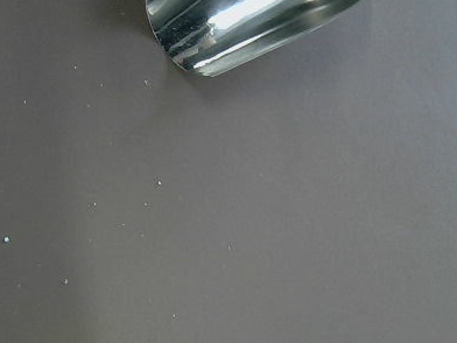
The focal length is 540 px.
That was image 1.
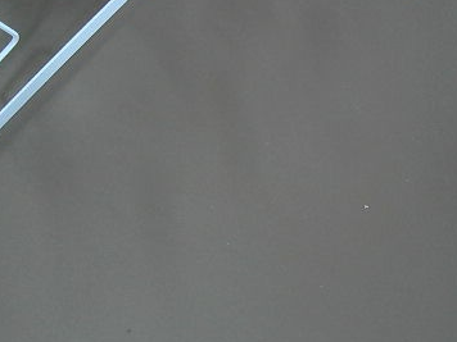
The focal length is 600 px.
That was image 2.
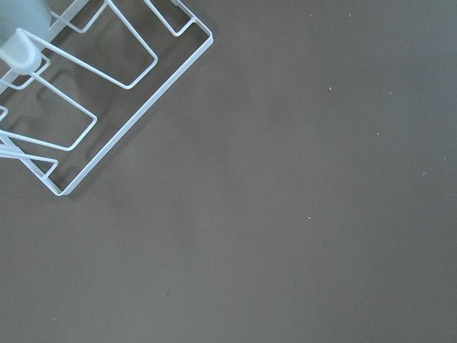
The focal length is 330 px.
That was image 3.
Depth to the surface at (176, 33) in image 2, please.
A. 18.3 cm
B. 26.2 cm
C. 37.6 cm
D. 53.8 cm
C
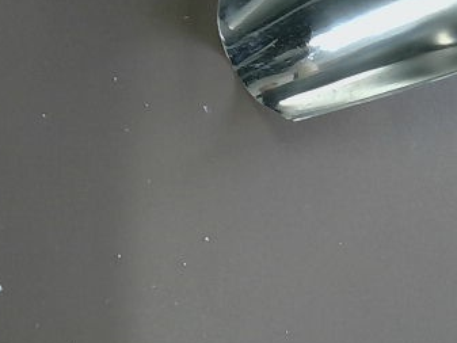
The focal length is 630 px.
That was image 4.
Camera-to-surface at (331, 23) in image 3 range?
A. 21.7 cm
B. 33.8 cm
B
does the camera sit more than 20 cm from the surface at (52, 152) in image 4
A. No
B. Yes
B
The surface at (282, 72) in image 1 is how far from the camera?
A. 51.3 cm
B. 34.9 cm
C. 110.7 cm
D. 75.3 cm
B
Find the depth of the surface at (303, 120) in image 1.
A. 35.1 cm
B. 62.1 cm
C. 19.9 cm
A
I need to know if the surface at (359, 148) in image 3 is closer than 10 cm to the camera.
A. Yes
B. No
B
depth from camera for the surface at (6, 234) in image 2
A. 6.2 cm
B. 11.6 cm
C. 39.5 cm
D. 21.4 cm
C
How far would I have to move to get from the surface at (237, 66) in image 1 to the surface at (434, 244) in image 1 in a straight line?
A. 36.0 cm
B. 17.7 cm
B
